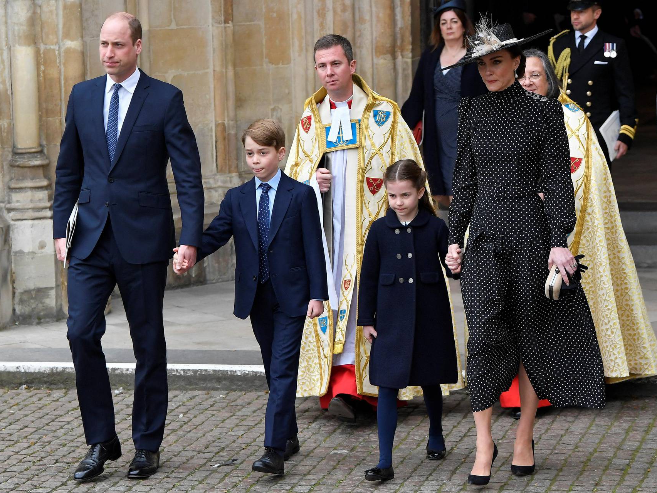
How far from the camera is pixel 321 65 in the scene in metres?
11.2

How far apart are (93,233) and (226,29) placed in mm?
8651

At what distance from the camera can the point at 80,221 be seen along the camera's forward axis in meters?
10.0

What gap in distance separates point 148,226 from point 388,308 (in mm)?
1054

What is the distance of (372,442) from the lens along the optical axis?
35.8 ft

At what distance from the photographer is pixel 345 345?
1171 centimetres

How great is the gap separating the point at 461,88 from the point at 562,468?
4727 mm

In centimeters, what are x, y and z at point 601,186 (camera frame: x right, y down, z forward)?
(130, -29, 1188)

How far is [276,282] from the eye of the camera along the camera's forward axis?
10.1 m

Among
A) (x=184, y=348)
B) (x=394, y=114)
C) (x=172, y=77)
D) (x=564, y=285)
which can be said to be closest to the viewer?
(x=564, y=285)

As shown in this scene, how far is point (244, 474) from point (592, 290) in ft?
8.21

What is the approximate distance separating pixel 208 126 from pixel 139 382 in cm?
840

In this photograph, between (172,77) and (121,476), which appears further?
(172,77)

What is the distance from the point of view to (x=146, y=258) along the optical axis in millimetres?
9960

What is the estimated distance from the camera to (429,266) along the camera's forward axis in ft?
33.7

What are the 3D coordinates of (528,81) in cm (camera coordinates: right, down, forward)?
(91, -76, 1137)

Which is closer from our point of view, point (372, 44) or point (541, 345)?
point (541, 345)

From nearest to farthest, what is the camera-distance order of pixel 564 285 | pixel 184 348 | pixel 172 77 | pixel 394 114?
1. pixel 564 285
2. pixel 394 114
3. pixel 184 348
4. pixel 172 77

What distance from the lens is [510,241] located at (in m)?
9.62

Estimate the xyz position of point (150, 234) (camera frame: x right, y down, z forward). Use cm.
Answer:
(-71, -5, 998)

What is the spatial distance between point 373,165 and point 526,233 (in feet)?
7.18

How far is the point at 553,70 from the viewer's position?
1152 cm

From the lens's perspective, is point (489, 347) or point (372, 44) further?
point (372, 44)
